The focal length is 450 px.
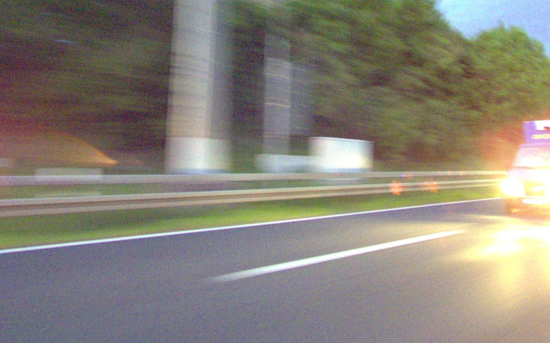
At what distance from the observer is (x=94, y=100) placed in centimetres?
1389

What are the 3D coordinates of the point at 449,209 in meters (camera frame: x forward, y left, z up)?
(14.74, -5.53, -1.18)

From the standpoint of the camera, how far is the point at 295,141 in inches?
867

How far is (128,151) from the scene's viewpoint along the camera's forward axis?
1543 cm

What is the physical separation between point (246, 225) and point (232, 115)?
10.4m

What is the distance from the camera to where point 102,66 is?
43.8 ft

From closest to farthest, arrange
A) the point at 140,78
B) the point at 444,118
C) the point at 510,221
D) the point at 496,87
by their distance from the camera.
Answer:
the point at 510,221, the point at 140,78, the point at 444,118, the point at 496,87

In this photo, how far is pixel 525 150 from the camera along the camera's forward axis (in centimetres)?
1503

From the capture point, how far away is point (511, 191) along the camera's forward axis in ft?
46.0

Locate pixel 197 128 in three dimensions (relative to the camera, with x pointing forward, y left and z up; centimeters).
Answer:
(1268, 221, 117)

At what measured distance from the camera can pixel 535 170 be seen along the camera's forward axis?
13936 mm

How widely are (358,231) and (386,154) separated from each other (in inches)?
616

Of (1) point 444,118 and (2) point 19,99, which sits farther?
(1) point 444,118

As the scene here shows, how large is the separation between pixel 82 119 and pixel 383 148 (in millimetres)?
16428

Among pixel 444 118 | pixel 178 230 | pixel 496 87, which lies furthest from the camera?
pixel 496 87

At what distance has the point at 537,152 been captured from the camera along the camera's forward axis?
15544 mm

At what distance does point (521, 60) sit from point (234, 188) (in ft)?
93.0

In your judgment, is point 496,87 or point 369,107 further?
point 496,87

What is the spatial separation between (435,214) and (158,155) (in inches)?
366

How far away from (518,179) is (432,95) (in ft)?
59.5

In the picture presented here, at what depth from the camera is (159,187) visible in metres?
11.9

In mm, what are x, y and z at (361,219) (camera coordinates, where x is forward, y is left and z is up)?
(11993, -2256, -1210)
